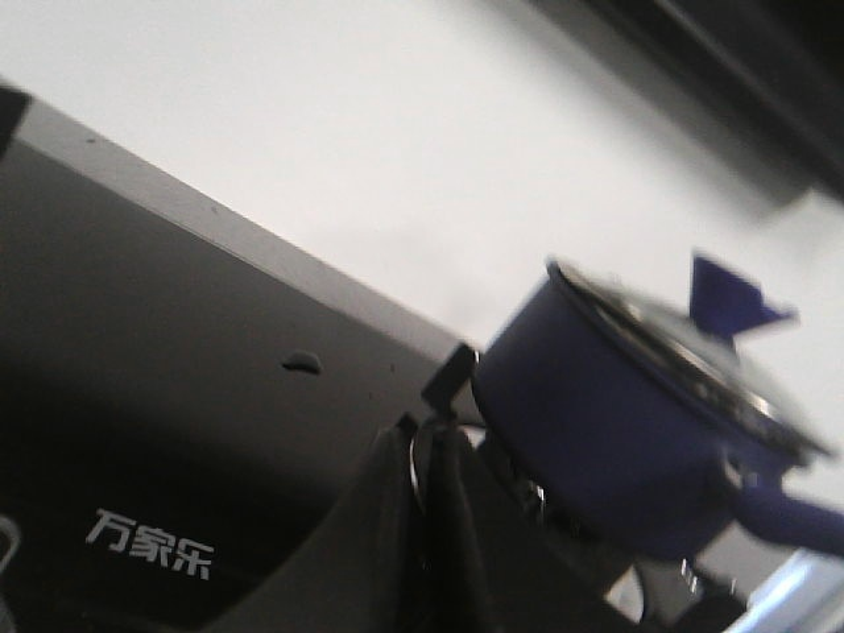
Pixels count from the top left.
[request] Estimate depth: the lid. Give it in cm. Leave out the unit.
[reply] 28.7
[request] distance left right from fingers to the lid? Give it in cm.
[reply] right 11.8
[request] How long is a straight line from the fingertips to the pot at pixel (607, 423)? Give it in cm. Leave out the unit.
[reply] 20.5
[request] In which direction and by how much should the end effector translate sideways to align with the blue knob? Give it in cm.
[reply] right 15.6
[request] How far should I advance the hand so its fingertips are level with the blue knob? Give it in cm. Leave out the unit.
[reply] 21.1
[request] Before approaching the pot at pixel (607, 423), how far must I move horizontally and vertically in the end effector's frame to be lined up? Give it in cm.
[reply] right 8.8, down 9.1
